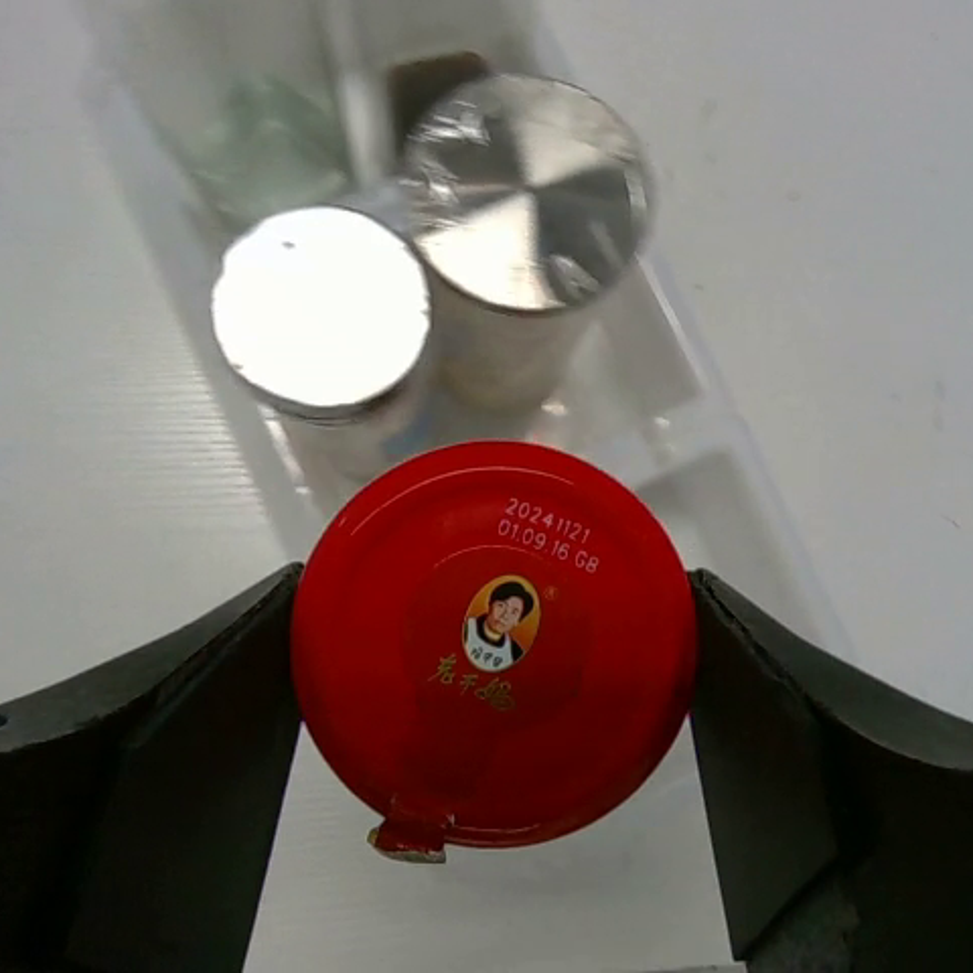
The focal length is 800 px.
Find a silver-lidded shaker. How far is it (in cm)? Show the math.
Pixel: (526, 177)
Edge pixels: (425, 260), (650, 207)
Size in pixels = √((650 − 425)² + (260 − 207)²) = 231 px
Real size ≈ 6.3 cm
Depth = focal length × real size ÷ size in pixels = 800 × 6.3 ÷ 231 = 21.8 cm
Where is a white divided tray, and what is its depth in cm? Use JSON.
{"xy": [621, 892], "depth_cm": 35.2}
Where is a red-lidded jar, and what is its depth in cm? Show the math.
Pixel: (495, 633)
Edge pixels: (294, 680), (691, 609)
Size in pixels = √((691 − 294)² + (680 − 609)²) = 403 px
Real size ≈ 6.4 cm
Depth = focal length × real size ÷ size in pixels = 800 × 6.4 ÷ 403 = 12.7 cm
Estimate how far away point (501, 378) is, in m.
0.300
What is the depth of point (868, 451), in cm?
38.2
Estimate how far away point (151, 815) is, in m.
0.085
